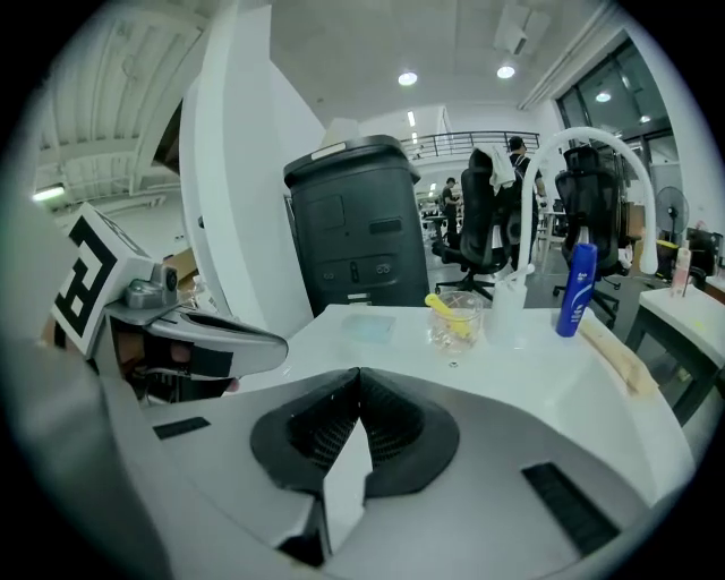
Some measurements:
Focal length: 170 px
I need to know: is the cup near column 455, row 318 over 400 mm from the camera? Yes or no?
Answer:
No
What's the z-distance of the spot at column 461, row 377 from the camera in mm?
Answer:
Around 238 mm.
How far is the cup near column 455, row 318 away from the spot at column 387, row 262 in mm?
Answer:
~400 mm
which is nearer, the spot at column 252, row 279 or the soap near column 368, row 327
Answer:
Going with the soap near column 368, row 327.
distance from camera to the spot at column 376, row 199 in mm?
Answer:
The depth is 577 mm.
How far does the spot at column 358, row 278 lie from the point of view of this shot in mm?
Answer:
684 mm or so.
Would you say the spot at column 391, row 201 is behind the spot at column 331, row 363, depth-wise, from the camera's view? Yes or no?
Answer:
Yes
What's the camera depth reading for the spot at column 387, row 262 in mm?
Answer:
Maybe 644 mm.
